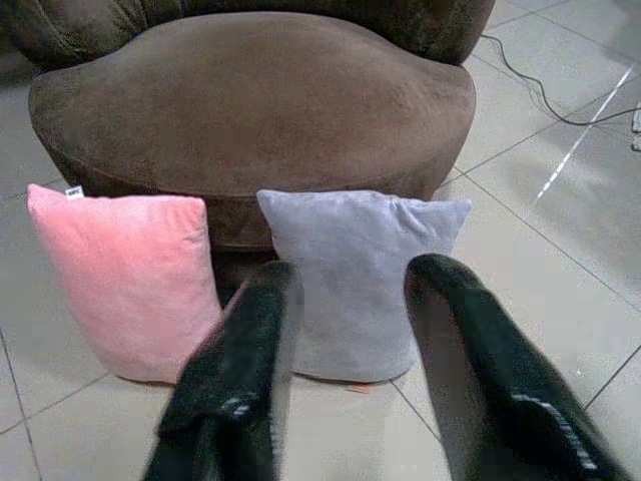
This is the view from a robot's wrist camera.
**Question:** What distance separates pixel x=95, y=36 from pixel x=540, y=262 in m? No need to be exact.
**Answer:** around 1.07 m

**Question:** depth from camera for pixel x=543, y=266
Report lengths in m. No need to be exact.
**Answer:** around 1.01 m

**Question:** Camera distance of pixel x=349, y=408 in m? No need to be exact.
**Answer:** around 0.77 m

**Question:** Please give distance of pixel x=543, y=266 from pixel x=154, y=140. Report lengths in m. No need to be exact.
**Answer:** around 0.91 m

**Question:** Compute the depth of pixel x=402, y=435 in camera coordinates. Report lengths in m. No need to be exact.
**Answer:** around 0.75 m

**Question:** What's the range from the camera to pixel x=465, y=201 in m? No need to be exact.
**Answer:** around 0.54 m

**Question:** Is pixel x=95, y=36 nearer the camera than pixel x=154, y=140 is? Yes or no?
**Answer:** no

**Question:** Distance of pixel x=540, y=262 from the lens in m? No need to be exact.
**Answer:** around 1.02 m

